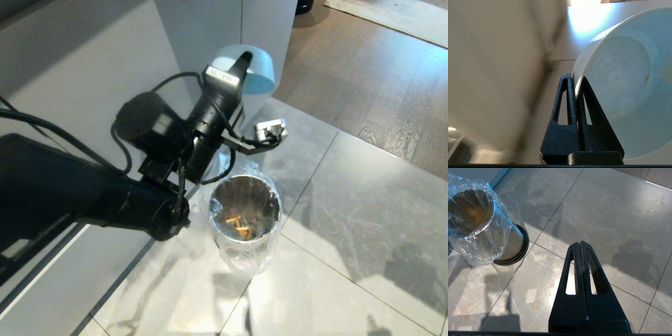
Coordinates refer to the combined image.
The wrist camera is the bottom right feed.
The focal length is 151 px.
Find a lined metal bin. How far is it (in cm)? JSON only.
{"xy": [480, 226], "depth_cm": 49.3}
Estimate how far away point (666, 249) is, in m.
0.696
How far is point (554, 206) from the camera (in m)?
0.815
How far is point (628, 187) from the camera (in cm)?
81.2
